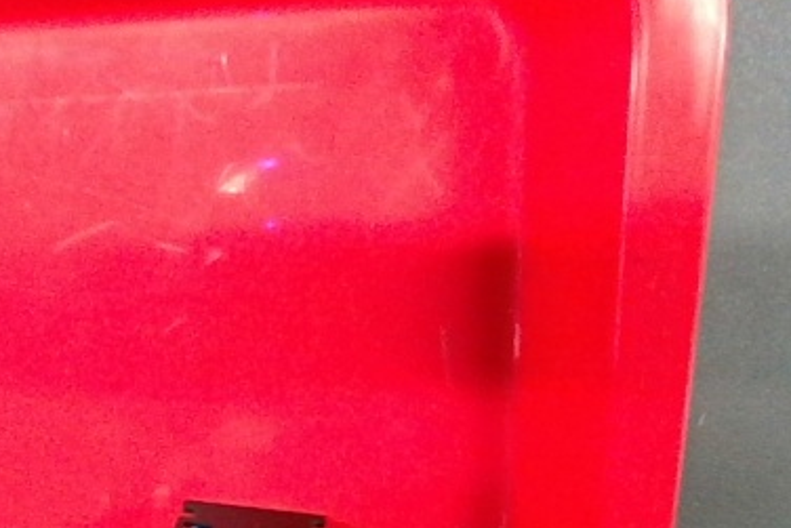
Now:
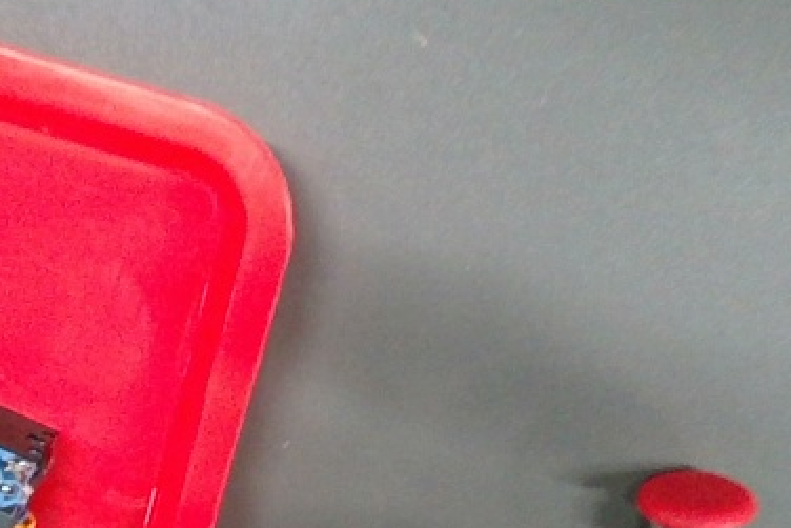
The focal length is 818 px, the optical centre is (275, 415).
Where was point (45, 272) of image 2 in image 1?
[239, 262]
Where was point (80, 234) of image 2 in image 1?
[282, 176]
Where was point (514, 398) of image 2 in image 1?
out of view
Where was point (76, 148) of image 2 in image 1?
[238, 24]
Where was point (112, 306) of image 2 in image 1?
[364, 281]
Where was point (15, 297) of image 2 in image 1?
[202, 321]
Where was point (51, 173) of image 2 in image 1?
[207, 86]
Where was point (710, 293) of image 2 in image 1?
out of view
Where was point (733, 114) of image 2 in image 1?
out of view
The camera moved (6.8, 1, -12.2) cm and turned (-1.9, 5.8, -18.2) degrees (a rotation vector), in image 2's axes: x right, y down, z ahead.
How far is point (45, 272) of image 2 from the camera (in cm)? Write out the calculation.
Same point in image 1: (239, 262)
Lens distortion: small
With the camera's turn undone = (239, 262) rotated by (1.9, -5.8, 18.2) degrees = (211, 216)
Disparity in x = 211 - 45 = 166 px
Pixels from centre = 211 - 275 = -64 px
Depth = (focal length * move right - pixels from centre * move ahead) / disparity = (818 * 6.8 - (-64) * (-12.2)) / 166 = (5562.4 - 780.8) / 166 = 4781.6 / 166 = 28.8 cm
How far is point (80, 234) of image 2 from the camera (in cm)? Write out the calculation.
Same point in image 1: (282, 176)
Lens distortion: small
With the camera's turn undone = (282, 176) rotated by (1.9, -5.8, 18.2) degrees = (280, 148)
Disparity in x = 280 - 80 = 200 px
Pixels from centre = 280 - 275 = 5 px
Depth = (focal length * move right - pixels from centre * move ahead) / disparity = (818 * 6.8 - 5 * (-12.2)) / 200 = (5562.4 - (-61)) / 200 = 5623.4 / 200 = 28.1 cm
